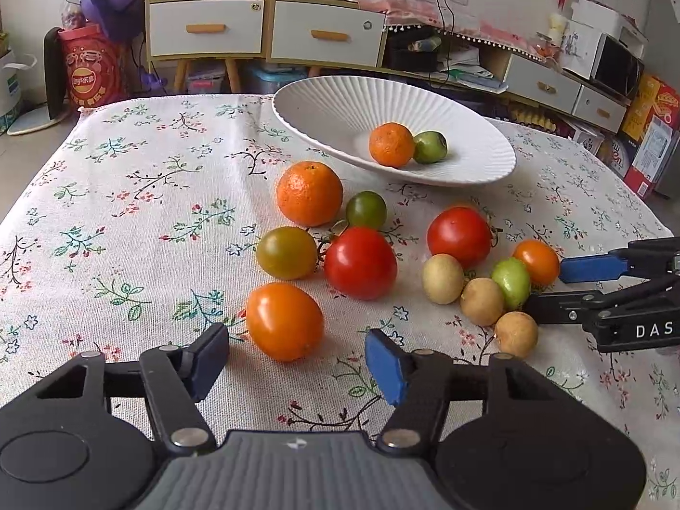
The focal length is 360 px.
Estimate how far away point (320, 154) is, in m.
0.29
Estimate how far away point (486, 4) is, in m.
1.11
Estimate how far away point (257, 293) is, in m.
0.15
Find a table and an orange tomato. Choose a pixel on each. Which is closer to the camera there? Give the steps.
Table: at (124, 219), depth: about 21.5 cm
Orange tomato: at (283, 322), depth: about 14.4 cm
Compare the depths: 14.4 < 21.5
Closer: orange tomato
